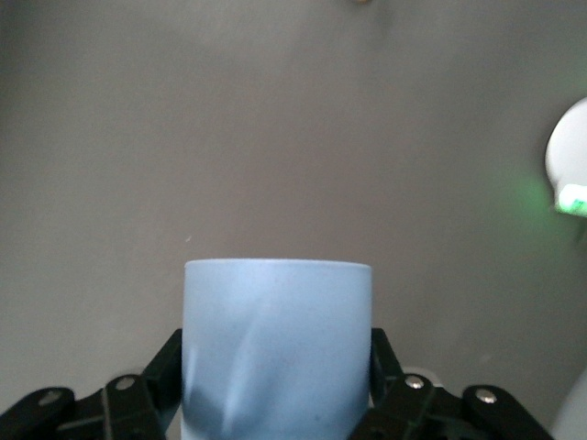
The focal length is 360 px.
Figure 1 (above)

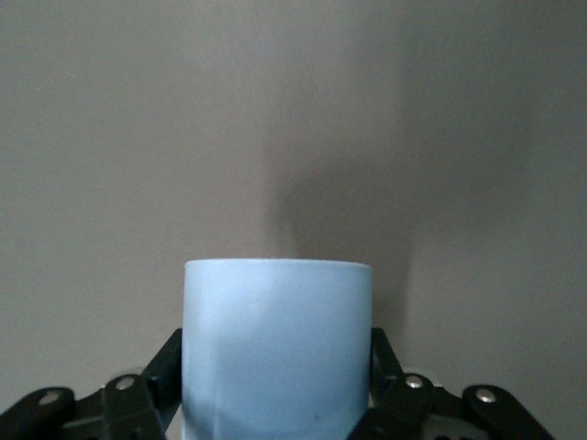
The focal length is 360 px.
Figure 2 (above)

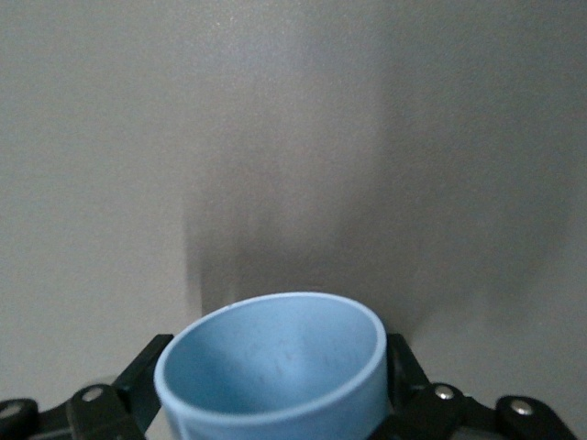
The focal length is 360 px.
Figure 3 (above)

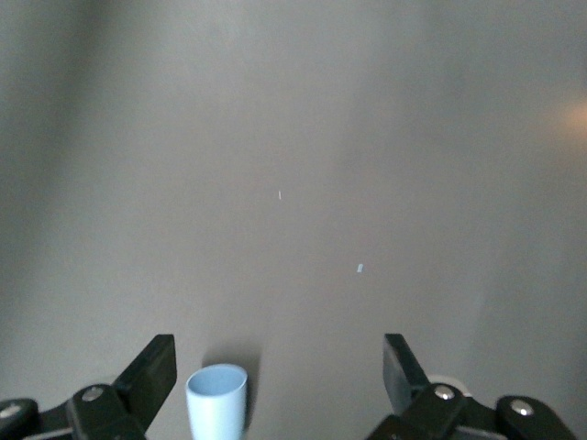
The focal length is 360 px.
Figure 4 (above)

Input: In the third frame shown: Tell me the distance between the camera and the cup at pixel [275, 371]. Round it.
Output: Roughly 15 centimetres.
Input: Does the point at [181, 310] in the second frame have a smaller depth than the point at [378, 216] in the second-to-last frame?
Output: No.
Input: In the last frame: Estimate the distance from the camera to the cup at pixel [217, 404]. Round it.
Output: Roughly 46 centimetres.
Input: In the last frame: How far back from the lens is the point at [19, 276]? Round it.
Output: Roughly 48 centimetres.
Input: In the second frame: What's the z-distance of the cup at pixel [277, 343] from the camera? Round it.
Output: Roughly 10 centimetres.
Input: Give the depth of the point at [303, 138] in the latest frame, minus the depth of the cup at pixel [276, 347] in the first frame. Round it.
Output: 41 centimetres.
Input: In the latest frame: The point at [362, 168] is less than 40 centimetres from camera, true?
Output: No.
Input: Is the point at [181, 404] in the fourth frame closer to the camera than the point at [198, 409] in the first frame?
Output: No.
